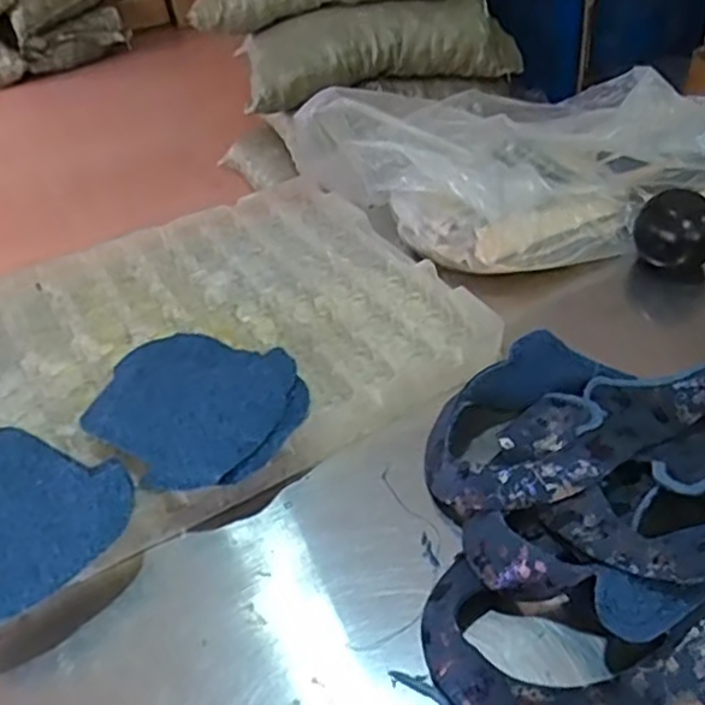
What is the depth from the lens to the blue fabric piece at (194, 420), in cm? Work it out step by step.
Edge pixels: (82, 414), (308, 414)
Physical span parallel to the image plane ≈ 17.3 cm
Span in pixels = 308 - 82 = 226 px
Focal length ≈ 740 px
Distance = focal length * physical span / span in pixels = 740 * 17.3 / 226 = 56.6 cm
